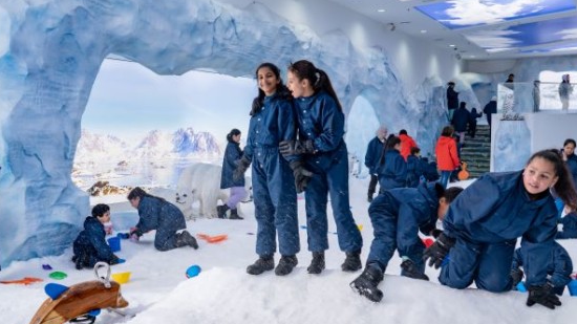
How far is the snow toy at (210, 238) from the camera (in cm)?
776.6
